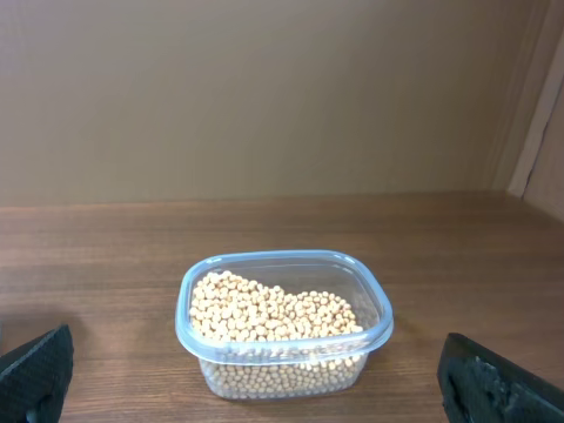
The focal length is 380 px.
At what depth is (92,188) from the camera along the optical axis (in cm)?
58.8

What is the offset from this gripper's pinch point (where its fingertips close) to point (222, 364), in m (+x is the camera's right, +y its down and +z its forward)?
(-0.034, 0.070, 0.163)

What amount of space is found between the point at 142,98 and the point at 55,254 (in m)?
0.249

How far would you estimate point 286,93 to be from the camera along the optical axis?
57.6 centimetres

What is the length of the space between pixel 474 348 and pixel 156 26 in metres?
0.548

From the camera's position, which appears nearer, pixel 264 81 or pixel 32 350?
pixel 32 350

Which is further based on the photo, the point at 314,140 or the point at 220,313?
the point at 314,140

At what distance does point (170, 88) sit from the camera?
0.544 m

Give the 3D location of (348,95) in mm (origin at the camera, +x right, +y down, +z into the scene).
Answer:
(102, -179, 595)

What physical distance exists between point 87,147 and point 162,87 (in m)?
0.149

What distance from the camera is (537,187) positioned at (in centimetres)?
66.3

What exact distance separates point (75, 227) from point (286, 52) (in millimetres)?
393

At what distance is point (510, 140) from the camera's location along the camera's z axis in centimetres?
67.8

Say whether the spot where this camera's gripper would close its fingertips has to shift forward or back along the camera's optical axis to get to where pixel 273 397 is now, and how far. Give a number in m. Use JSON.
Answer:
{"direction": "forward", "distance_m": 0.190}

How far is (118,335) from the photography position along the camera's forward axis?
345 millimetres

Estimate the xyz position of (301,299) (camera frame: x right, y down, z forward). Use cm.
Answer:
(1.7, 7.9, 34.9)

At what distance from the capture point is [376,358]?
337 millimetres

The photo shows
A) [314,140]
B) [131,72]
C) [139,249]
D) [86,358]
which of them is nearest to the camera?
[86,358]

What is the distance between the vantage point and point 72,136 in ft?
1.799

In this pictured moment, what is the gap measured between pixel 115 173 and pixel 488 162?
63.4cm

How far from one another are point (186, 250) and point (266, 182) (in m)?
0.206

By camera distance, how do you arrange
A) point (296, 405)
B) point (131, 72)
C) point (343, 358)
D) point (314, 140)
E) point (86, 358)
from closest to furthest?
point (343, 358) → point (296, 405) → point (86, 358) → point (131, 72) → point (314, 140)

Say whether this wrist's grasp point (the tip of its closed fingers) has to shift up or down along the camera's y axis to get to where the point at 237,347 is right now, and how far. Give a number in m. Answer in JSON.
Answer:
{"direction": "down", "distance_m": 0.054}

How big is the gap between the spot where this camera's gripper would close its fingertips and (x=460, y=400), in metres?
0.048

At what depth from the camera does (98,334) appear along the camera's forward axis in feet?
1.127

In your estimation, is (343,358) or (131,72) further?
(131,72)

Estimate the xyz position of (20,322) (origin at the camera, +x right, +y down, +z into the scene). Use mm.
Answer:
(-254, 108, 352)
